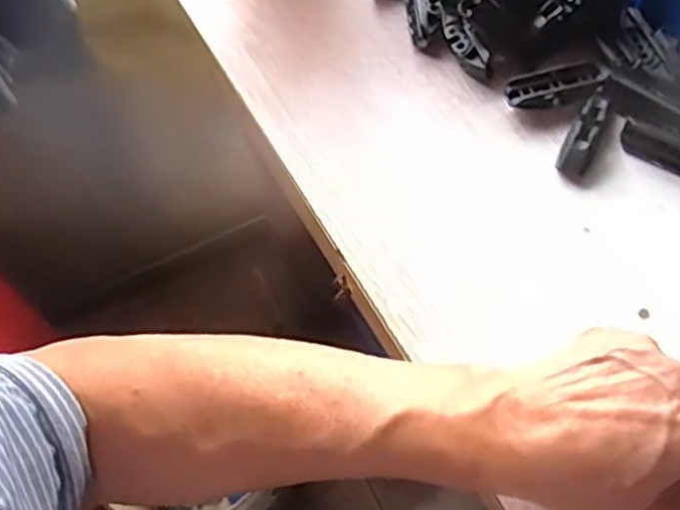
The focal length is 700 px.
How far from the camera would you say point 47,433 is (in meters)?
0.312

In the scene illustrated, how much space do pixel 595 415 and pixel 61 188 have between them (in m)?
1.235

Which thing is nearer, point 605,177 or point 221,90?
point 605,177

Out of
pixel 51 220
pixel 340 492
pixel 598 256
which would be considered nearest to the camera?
pixel 598 256

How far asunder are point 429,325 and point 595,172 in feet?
0.519

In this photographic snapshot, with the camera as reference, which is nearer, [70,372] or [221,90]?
[70,372]

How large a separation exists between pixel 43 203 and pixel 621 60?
1153mm

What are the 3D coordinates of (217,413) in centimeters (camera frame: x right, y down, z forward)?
(-5.7, 7.4, 32.6)

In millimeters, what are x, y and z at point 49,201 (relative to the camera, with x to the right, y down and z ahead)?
(-547, -100, 1357)

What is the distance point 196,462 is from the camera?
0.330 meters

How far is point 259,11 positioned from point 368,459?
1.258 feet

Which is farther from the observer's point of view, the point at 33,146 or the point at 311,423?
the point at 33,146

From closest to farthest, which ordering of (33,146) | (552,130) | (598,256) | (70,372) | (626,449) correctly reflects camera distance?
(626,449)
(70,372)
(598,256)
(552,130)
(33,146)

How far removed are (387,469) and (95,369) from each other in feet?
0.473

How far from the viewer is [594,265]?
17.01 inches

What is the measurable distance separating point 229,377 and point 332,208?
0.166 meters

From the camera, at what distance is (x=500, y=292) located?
0.428 metres

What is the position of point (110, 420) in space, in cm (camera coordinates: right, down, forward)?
(-10.4, 7.6, 32.4)

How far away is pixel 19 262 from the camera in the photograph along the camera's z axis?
1.404 meters

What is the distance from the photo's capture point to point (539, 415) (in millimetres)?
311

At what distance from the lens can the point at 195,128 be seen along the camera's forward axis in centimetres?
130.7

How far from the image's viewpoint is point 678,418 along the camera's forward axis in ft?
0.985

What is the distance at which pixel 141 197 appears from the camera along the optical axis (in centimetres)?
139.9
